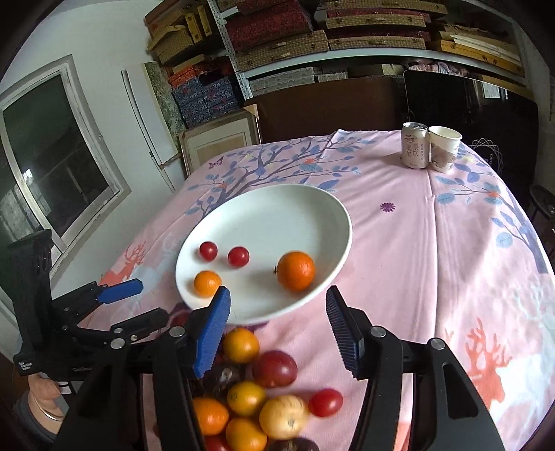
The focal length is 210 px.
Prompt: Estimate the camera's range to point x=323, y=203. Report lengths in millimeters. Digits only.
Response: 318

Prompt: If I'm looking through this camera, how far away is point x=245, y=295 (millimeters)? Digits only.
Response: 261

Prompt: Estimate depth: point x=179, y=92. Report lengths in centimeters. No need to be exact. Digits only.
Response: 123

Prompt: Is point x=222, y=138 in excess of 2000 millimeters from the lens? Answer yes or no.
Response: No.

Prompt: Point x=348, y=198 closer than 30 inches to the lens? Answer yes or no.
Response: Yes.

